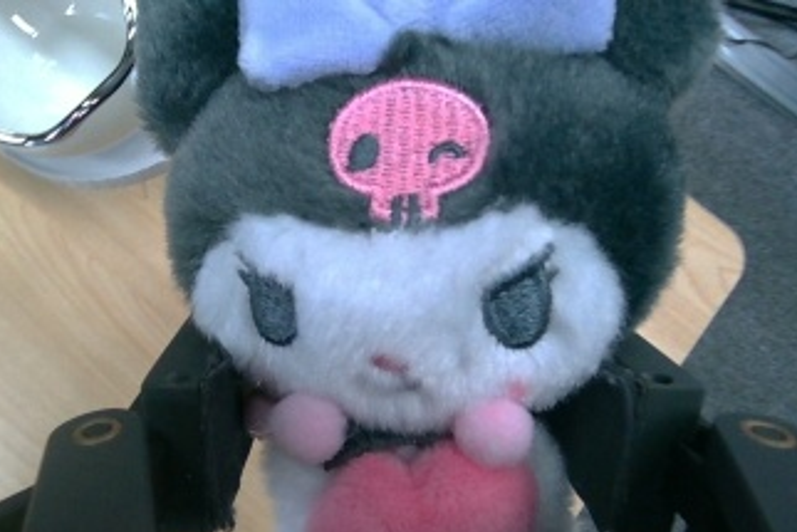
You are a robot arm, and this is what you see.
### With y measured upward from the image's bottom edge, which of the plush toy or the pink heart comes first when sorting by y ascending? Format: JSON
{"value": "the pink heart"}

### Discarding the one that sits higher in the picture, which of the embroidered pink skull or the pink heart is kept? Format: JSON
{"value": "the pink heart"}

